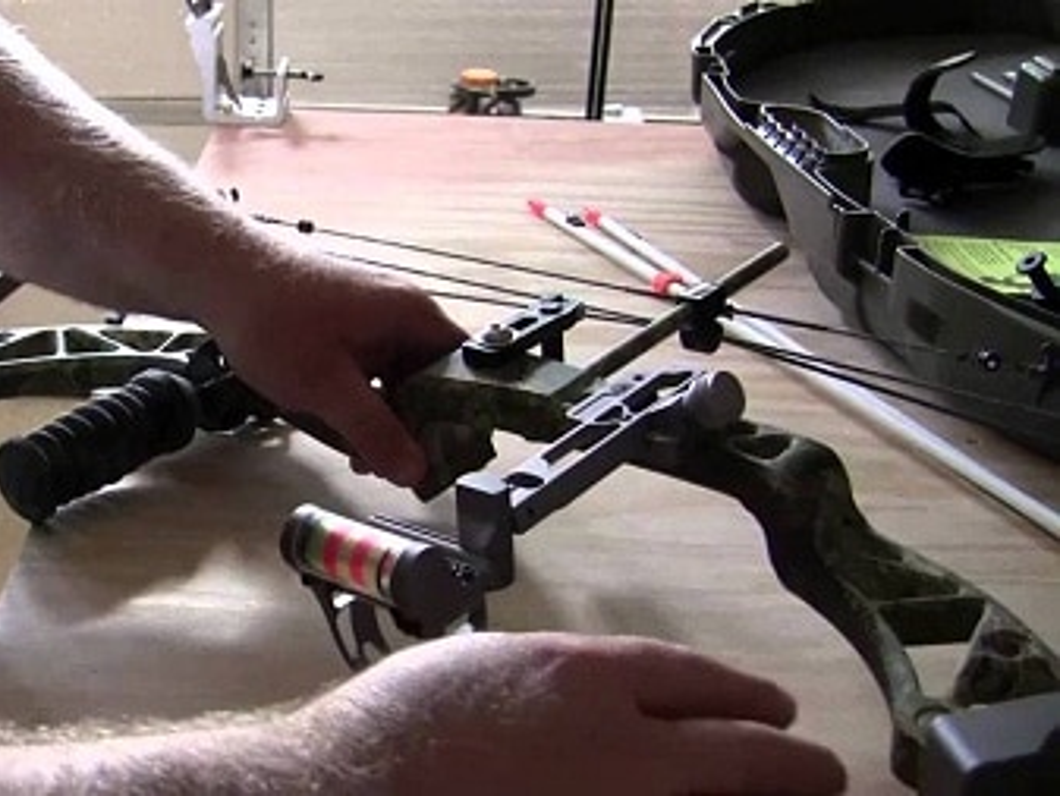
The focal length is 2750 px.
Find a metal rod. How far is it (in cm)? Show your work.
Pixel: (684, 313)
Edge pixels: (586, 379), (784, 246)
Apparent size = √((784 - 586)² + (379 - 246)²) = 239 px
Real size ≈ 13.5 cm
Depth = focal length × real size / apparent size = 2750 × 13.5 / 239 = 155.3 cm
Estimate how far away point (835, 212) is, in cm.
173.4
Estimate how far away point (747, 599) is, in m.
1.480
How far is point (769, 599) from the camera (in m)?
1.478
